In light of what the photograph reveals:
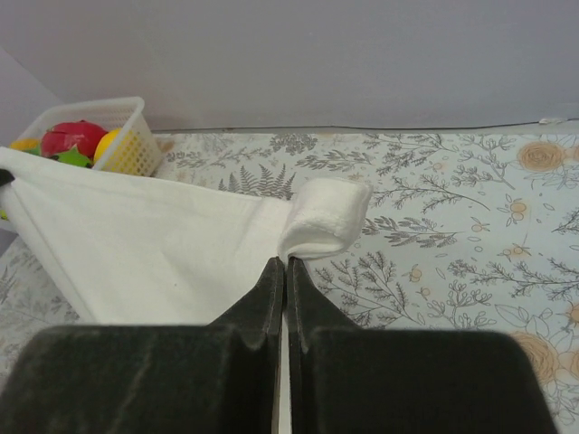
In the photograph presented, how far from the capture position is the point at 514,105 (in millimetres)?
388

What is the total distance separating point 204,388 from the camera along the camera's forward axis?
0.031 m

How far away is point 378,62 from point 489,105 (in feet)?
0.442

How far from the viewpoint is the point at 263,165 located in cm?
51.7

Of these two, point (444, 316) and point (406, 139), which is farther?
point (406, 139)

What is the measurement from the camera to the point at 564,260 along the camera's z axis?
29.5cm

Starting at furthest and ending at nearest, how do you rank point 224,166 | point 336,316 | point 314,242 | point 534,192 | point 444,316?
point 224,166, point 534,192, point 444,316, point 314,242, point 336,316

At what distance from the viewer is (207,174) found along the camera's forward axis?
558 mm

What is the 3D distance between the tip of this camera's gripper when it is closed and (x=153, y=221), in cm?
24.2

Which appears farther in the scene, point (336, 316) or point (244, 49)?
point (244, 49)

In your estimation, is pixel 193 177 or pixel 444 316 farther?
pixel 193 177

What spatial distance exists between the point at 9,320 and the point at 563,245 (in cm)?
74.6

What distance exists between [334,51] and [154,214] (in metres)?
0.278

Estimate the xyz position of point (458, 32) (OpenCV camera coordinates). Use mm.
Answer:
(166, -186, 347)

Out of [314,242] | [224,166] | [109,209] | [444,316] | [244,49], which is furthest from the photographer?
[224,166]

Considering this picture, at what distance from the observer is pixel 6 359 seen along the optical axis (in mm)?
515

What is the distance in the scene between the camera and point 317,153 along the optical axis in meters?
0.486

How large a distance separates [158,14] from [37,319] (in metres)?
0.481

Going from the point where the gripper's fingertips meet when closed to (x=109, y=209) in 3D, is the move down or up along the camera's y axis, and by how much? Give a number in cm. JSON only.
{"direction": "up", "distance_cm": 3.1}

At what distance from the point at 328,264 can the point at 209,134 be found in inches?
14.14

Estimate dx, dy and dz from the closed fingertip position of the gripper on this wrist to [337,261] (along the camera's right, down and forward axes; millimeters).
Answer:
(53, 25, 232)

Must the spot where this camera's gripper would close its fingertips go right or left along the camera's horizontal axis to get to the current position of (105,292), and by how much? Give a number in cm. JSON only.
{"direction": "left", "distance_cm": 17.9}

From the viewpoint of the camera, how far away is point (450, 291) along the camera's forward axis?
31.8 centimetres

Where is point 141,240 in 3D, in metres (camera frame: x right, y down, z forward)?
(-0.148, 0.020, 0.354)

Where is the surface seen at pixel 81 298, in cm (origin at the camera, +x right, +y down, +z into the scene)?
(-20.5, 7.7, 34.7)

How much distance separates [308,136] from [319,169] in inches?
2.82

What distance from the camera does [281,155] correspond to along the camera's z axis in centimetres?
51.3
